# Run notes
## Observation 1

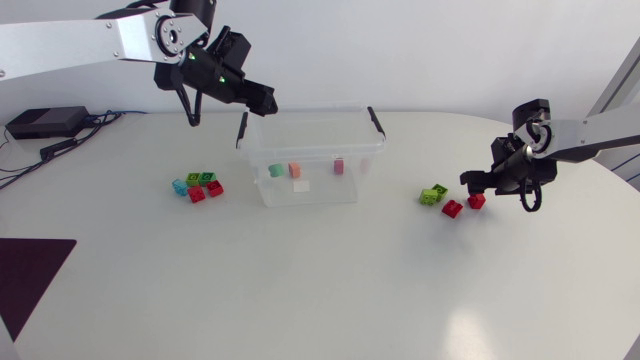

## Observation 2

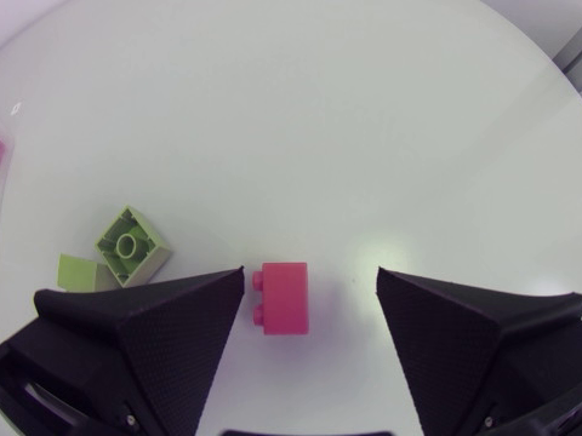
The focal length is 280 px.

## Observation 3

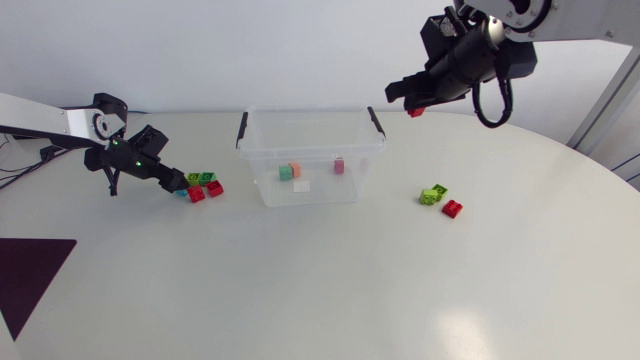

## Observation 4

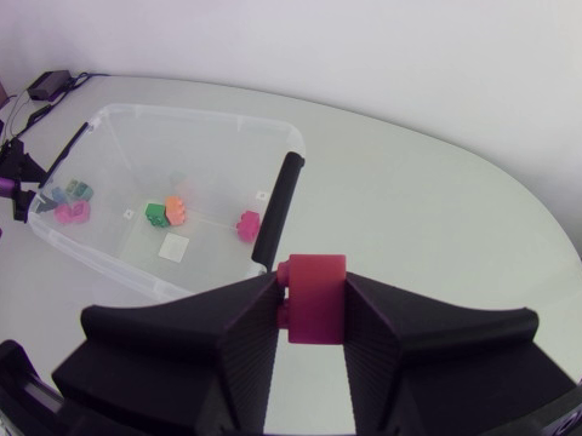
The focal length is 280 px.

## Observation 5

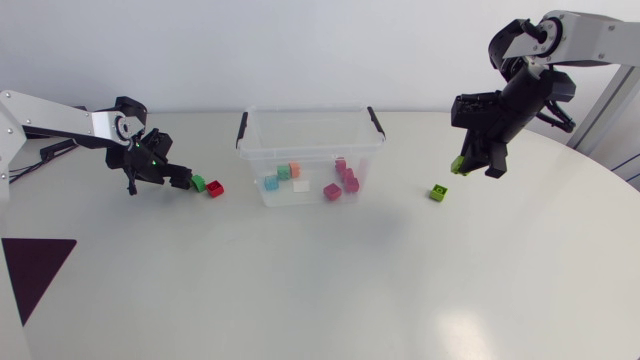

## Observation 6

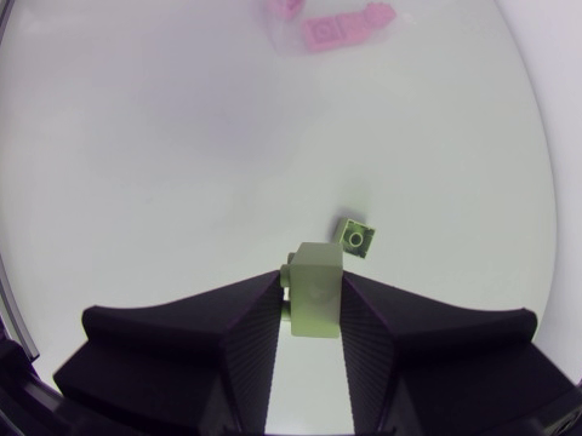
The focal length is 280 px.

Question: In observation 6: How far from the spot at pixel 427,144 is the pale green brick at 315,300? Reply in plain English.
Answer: A straight line from the pale green brick at 315,300 to the spot at pixel 427,144 would be 25.8 cm long.

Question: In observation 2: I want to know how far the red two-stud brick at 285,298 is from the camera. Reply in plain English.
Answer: The distance from the camera to the red two-stud brick at 285,298 comes out to 11.2 cm.

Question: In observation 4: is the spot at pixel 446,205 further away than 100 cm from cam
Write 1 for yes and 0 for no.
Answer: 0

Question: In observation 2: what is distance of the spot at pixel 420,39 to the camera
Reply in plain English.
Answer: The spot at pixel 420,39 sits 19.8 cm from the camera.

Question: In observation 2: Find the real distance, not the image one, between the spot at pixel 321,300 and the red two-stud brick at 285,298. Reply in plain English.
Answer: The spot at pixel 321,300 and the red two-stud brick at 285,298 sit about 3.7 cm from each other.

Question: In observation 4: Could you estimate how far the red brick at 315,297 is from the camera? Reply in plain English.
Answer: The picture puts the red brick at 315,297 at a depth of 9.3 cm.

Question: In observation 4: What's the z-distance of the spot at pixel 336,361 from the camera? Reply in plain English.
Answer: The picture puts the spot at pixel 336,361 at a depth of 31.2 cm.

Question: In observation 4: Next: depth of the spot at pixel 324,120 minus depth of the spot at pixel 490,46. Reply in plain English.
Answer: The spot at pixel 324,120 is farther from the camera than the spot at pixel 490,46 by 21.4 cm.

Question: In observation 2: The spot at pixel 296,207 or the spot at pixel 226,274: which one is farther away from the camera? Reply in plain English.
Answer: As for the spot at pixel 296,207 and the spot at pixel 226,274, the farther away is the spot at pixel 296,207.

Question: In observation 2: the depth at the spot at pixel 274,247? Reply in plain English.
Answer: The spot at pixel 274,247 appears at a camera distance of 14.9 cm.

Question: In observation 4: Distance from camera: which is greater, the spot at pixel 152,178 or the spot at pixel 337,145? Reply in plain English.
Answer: Between the spot at pixel 152,178 and the spot at pixel 337,145, the object deeper in the scene is the spot at pixel 337,145.

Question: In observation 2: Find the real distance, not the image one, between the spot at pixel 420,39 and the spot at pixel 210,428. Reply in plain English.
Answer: Going straight from the spot at pixel 420,39 to the spot at pixel 210,428 covers 34.4 cm.

